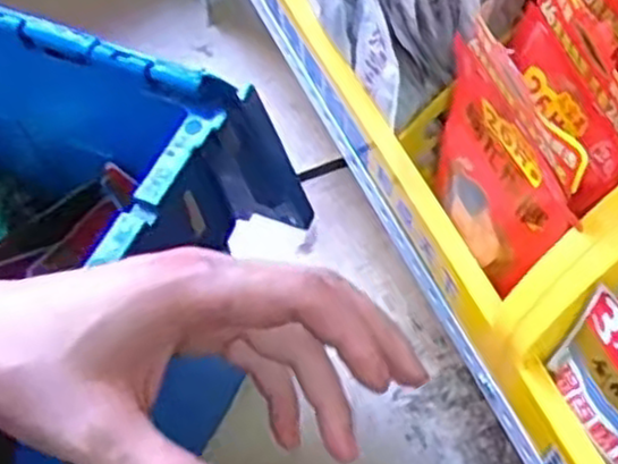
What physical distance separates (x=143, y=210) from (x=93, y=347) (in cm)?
19.3

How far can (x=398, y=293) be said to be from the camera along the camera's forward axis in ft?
2.660

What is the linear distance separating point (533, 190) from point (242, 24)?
602 mm

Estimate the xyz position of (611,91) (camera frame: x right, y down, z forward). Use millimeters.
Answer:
(158, -74, 430)

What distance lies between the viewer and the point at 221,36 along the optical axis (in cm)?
97.5

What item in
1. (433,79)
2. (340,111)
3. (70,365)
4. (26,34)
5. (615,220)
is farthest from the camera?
(340,111)

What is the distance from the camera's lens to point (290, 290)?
0.298 meters

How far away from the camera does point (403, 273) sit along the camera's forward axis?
0.826 meters

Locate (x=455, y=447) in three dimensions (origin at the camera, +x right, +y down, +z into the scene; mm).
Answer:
(129, 191, 730)

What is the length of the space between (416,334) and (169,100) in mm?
353

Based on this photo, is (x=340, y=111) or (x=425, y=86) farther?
(x=340, y=111)

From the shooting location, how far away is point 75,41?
0.495m

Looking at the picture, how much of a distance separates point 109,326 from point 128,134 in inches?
12.75

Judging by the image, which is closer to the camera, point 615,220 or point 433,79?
point 615,220

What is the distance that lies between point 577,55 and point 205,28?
23.74 inches

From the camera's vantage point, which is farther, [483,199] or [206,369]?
[206,369]

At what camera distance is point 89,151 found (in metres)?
0.628

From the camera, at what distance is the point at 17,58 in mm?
543

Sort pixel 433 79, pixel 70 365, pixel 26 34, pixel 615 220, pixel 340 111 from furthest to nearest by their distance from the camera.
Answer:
pixel 340 111 → pixel 433 79 → pixel 26 34 → pixel 615 220 → pixel 70 365

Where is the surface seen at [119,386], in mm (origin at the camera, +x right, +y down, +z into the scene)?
(-64, 52, 294)

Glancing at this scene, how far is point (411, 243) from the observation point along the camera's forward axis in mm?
579

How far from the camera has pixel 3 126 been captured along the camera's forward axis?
63.7cm

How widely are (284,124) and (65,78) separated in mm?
374
